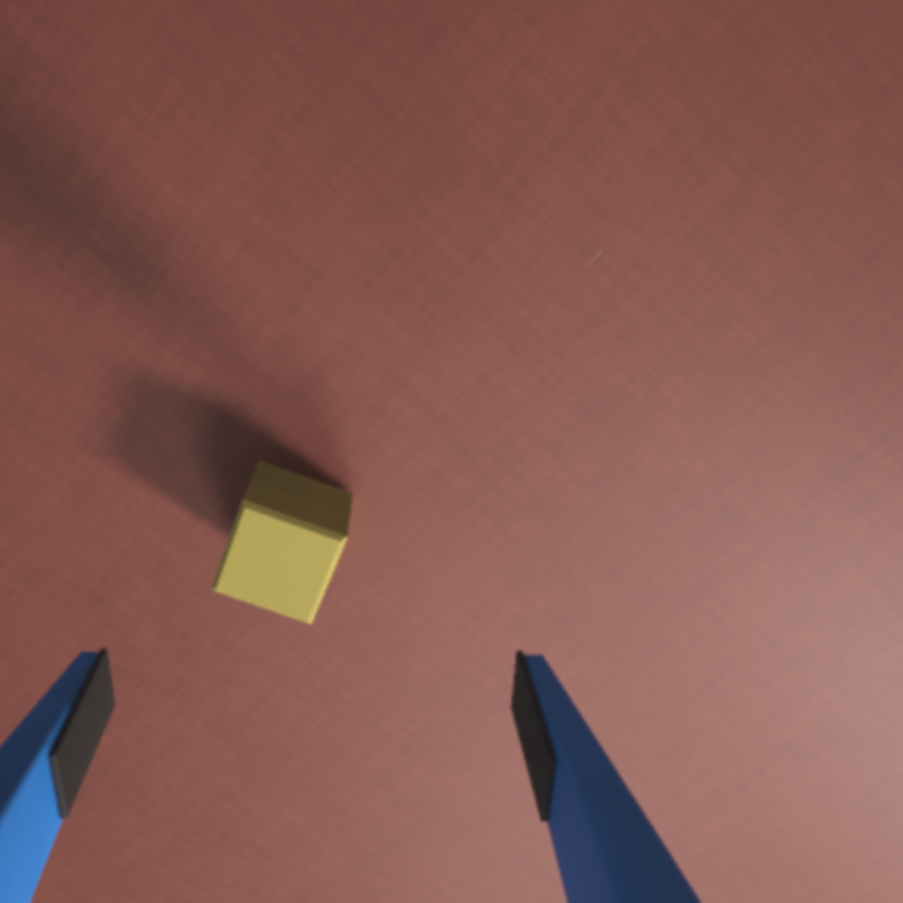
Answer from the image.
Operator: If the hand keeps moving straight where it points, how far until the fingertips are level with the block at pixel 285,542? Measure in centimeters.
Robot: ~3.9 cm
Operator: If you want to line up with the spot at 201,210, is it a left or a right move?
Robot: left
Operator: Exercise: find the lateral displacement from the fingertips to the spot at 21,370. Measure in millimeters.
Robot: 90 mm to the left
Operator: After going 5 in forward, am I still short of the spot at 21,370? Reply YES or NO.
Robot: NO
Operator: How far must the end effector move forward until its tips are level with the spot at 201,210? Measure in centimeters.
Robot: ~7.3 cm
